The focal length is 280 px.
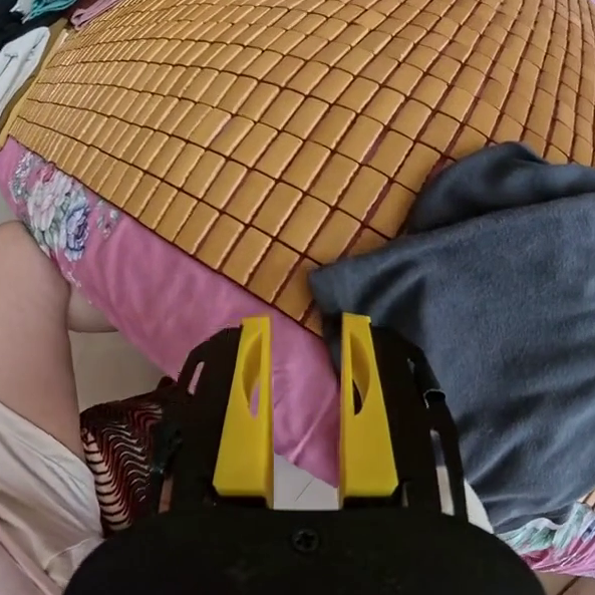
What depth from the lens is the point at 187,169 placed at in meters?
0.208

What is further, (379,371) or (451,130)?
(451,130)

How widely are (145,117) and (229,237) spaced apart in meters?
0.173

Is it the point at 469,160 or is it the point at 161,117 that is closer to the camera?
the point at 469,160

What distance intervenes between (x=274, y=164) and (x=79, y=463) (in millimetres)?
370

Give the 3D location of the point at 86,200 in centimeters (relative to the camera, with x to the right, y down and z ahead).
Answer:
(-21.4, -10.2, 23.3)

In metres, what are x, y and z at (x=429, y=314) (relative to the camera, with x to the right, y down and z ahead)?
(0.076, 0.009, 0.150)

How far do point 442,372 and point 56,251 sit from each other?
385 millimetres

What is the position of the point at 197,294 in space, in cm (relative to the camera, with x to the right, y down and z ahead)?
(-7.2, -0.3, 19.6)

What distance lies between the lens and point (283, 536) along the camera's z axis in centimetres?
4.1

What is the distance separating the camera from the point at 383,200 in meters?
0.179

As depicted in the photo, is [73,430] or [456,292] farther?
[73,430]

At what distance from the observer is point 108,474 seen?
0.841 ft

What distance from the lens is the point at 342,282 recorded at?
0.543ft

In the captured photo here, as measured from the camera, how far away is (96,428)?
0.305 metres

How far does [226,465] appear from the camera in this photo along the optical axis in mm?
60

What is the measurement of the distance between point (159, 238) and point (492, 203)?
0.240 meters

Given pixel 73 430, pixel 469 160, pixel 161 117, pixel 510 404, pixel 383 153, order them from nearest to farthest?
pixel 510 404 → pixel 469 160 → pixel 383 153 → pixel 161 117 → pixel 73 430

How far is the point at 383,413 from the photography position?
72 millimetres

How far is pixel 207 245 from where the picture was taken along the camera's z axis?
19.6 cm

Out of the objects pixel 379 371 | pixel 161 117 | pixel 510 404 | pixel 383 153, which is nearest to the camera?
pixel 379 371

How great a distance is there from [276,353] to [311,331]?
0.090 feet

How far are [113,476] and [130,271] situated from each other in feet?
0.848
